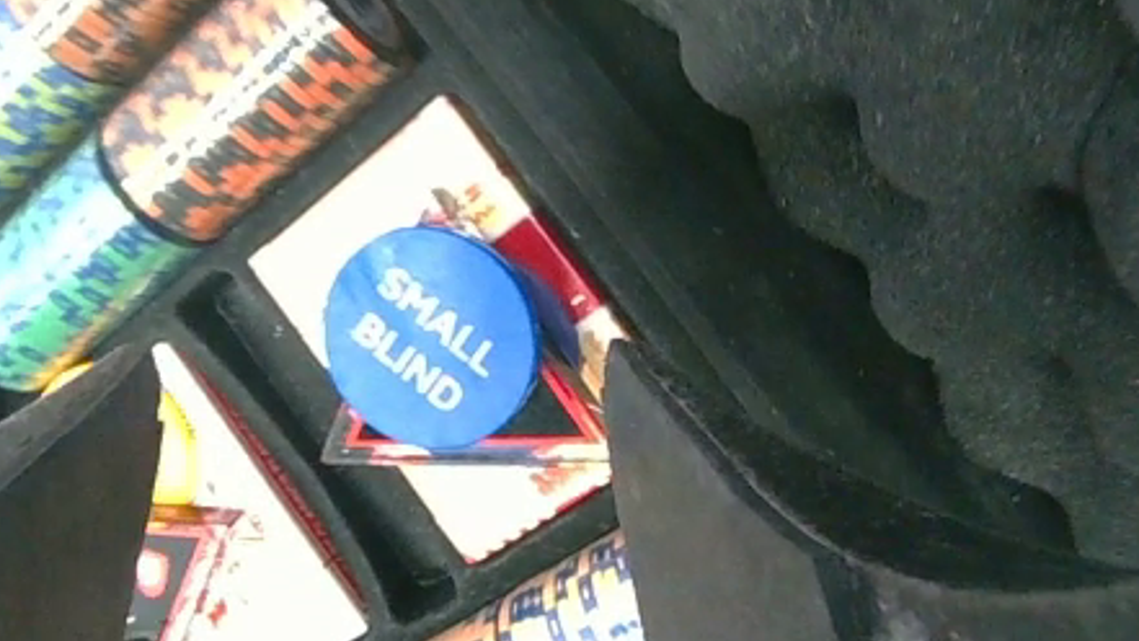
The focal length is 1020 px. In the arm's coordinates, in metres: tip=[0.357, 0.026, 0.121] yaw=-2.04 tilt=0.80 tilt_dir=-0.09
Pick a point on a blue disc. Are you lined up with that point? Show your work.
Blue disc: at (432, 329)
Where the gripper would land if lowered straight down: (503, 290)
Offset right in the image: about -0.016 m
Offset up in the image: about -0.009 m
Image right, in the arm's axes = (cos(yaw), sin(yaw)) = (cos(-2.04), sin(-2.04)) = (-0.452, -0.892)
Image up, in the arm's axes = (-sin(yaw), cos(yaw)) = (0.892, -0.452)
Move = offset right * image right + offset up * image up = -0.016 * (-0.452, -0.892) + (-0.009) * (0.892, -0.452) = (-0.001, 0.018) m
New position = tip + move = (0.357, 0.026) + (-0.001, 0.018) = (0.356, 0.044) m
Distance to move = sqrt((-0.001)^2 + 0.018^2) = 0.018 m
Lined up (within 0.02 m)? 0.018 < 0.02, so yes
